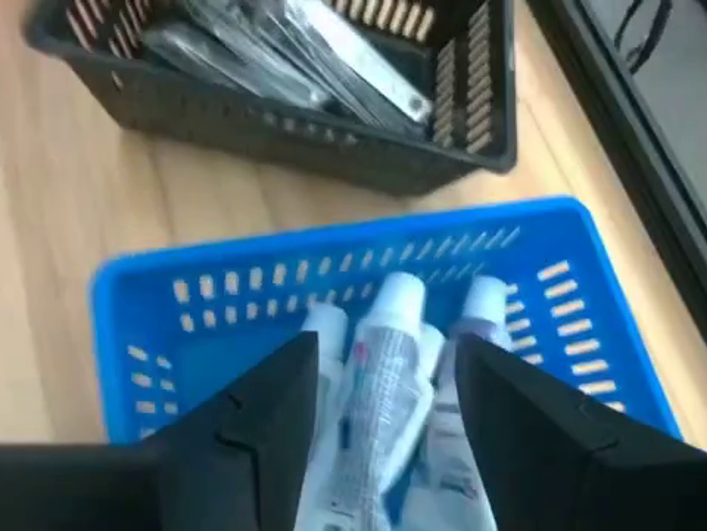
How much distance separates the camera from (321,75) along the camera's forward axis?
20.0 centimetres

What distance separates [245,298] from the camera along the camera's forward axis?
0.473 feet

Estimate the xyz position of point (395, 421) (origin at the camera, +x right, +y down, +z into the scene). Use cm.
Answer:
(1.3, 4.9, 15.0)

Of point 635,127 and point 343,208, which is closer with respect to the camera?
point 343,208

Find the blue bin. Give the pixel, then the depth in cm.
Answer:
(149, 319), 13.3 cm

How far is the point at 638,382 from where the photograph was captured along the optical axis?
14.5cm

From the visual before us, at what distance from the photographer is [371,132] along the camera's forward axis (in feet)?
0.498

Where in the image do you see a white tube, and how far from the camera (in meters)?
(385, 347), 0.148 meters

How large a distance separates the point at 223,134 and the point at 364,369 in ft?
0.319

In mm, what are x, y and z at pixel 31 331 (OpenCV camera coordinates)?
(-103, 21, 152)

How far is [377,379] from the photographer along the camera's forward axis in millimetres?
147

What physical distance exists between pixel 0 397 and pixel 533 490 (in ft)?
0.502

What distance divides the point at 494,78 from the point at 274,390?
0.156m

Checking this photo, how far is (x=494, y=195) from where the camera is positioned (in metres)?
0.223

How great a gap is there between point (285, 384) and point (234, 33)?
0.172 m

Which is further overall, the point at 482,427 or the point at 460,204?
the point at 460,204

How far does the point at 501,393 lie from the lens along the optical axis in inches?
3.22

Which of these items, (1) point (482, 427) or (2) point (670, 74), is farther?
(2) point (670, 74)

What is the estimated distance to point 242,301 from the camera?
0.146m
